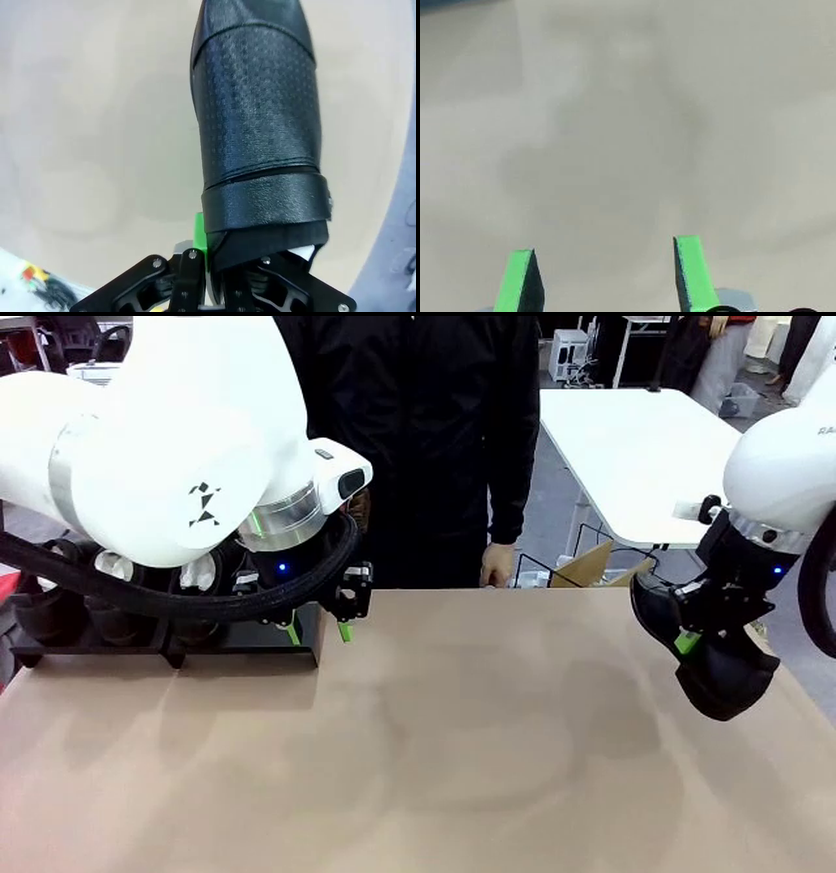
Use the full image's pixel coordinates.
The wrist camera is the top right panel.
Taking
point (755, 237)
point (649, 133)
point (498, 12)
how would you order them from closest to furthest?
point (498, 12) → point (649, 133) → point (755, 237)

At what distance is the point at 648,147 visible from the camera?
35.2cm

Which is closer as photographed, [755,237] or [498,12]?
[498,12]

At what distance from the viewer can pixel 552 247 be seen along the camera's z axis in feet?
1.178

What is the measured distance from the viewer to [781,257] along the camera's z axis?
0.385m

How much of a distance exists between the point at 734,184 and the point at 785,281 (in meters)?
0.112

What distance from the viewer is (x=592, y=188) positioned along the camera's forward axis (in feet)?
1.160

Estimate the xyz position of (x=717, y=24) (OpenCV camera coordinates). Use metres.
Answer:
(0.072, -0.103, 0.340)

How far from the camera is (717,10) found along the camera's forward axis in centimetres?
33.8

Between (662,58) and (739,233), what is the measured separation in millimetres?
161

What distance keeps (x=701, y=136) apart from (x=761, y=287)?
15.3 centimetres

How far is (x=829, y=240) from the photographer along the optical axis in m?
0.389

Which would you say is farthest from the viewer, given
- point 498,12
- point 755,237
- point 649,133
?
point 755,237

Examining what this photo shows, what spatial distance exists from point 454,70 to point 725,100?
21.3 centimetres

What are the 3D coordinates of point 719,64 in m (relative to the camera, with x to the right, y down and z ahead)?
(0.072, -0.072, 0.346)

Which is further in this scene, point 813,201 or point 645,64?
point 813,201

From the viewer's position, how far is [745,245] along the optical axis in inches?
14.91

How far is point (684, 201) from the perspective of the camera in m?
0.364

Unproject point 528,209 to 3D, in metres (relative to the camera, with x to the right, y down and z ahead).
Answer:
(-0.078, 0.043, 0.351)

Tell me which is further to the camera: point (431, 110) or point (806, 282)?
point (806, 282)

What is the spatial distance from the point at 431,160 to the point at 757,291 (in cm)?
30.2

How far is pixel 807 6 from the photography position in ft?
1.134

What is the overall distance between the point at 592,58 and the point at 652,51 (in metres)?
0.046
